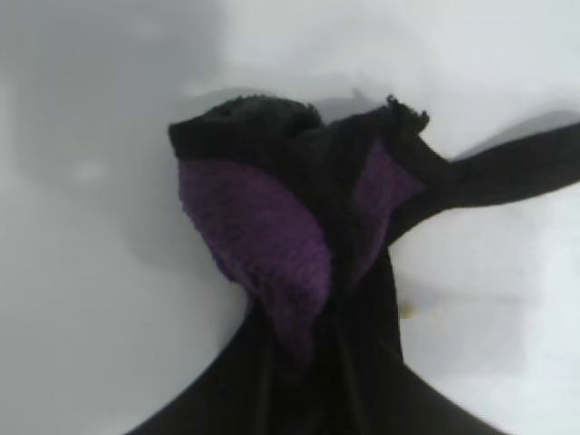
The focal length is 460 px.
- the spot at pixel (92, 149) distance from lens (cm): 13.4
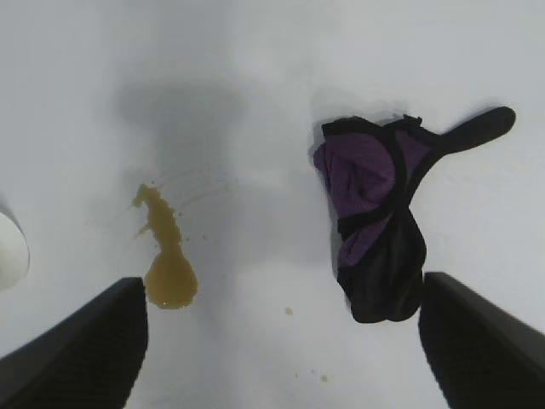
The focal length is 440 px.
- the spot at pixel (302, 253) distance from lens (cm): 30.1
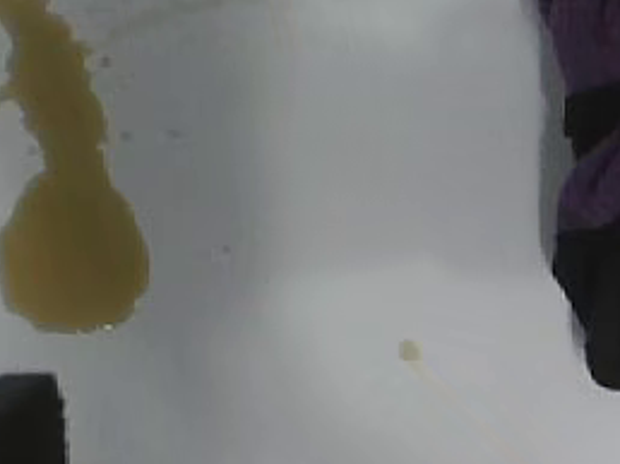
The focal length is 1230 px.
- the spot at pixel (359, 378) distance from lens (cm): 30.8
